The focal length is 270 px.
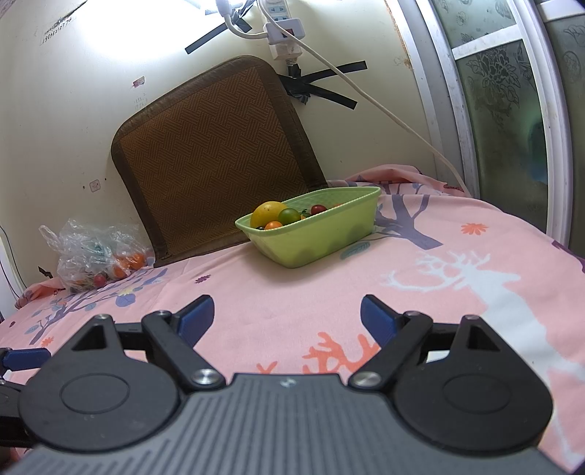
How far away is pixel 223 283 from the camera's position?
1.081ft

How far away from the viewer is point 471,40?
28.9 centimetres

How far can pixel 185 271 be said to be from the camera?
0.41 metres

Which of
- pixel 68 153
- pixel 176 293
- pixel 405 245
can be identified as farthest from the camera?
pixel 68 153

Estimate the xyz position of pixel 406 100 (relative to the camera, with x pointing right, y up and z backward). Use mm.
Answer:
(245, 278, -475)

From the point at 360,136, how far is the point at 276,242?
1.079 feet

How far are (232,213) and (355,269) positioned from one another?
325 millimetres

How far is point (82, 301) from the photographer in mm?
416

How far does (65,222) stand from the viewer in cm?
55.0

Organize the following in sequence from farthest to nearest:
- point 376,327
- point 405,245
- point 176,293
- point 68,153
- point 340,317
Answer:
point 68,153 → point 176,293 → point 405,245 → point 340,317 → point 376,327

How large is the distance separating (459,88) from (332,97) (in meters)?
0.25

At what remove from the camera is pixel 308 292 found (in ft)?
0.83

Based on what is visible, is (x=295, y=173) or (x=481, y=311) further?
(x=295, y=173)

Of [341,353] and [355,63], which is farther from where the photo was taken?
[355,63]

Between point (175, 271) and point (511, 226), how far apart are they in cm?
48.1

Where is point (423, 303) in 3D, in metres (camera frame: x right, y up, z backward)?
(0.103, -0.051, -0.183)

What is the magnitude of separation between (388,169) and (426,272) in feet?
1.03

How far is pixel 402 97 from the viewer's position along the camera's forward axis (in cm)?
47.3

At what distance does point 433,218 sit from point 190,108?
45.9cm

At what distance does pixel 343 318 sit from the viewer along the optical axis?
0.659 feet

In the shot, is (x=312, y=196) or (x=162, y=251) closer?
(x=312, y=196)

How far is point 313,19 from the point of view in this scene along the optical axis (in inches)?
16.61

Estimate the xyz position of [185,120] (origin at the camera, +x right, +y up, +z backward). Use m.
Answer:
(-0.195, 0.222, -0.471)
